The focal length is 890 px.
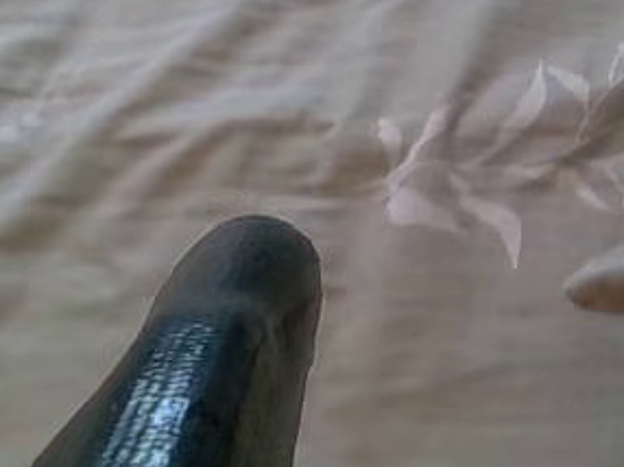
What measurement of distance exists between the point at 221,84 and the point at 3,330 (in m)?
0.148

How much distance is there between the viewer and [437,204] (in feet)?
1.243

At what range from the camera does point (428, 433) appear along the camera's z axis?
334 mm

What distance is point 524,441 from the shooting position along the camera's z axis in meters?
0.323

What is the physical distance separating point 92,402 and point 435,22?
38.2cm

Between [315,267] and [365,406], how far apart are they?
0.252m

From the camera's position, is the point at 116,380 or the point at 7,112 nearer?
the point at 116,380

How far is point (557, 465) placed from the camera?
31.6cm

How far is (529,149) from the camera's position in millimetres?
381

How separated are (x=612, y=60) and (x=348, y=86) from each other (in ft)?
0.413

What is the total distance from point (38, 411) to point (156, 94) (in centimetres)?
15.7

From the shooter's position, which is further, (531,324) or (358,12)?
(358,12)

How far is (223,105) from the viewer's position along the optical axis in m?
0.428

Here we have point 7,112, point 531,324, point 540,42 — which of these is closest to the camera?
point 531,324

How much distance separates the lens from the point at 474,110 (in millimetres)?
397

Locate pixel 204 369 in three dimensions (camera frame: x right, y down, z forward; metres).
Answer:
(-0.008, 0.010, 0.069)

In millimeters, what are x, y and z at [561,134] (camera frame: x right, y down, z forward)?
(112, -45, 382)

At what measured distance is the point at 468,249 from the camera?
0.366 m

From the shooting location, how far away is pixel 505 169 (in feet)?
1.247

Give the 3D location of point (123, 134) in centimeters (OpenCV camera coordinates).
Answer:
(-8.7, -4.8, 43.3)

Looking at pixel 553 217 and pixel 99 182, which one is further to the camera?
pixel 99 182

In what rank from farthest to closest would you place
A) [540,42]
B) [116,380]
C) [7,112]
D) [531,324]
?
1. [7,112]
2. [540,42]
3. [531,324]
4. [116,380]

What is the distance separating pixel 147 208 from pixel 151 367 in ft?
1.135
